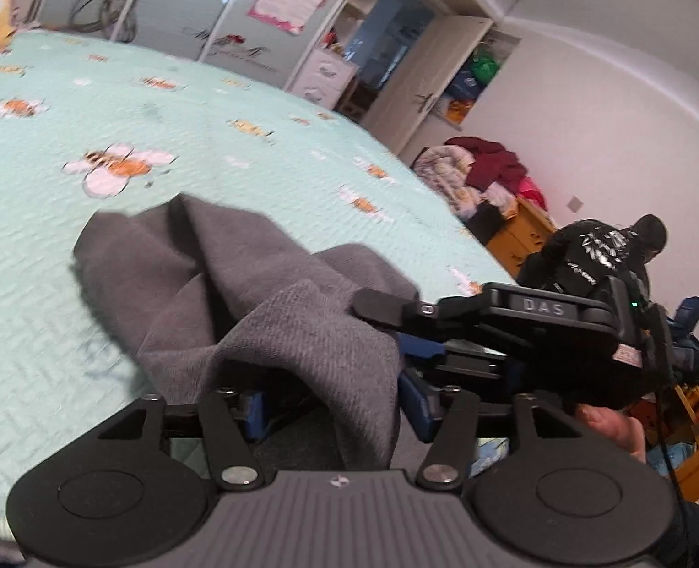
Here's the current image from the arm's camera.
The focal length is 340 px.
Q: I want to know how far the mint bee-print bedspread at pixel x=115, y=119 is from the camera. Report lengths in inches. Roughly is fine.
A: 18 in
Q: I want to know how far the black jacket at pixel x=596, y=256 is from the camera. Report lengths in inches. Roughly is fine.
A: 39 in
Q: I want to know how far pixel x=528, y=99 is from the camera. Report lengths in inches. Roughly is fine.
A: 81 in
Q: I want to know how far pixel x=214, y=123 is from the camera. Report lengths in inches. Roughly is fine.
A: 27 in
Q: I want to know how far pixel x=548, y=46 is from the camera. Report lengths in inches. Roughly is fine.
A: 73 in
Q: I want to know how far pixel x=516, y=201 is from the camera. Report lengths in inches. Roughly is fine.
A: 62 in
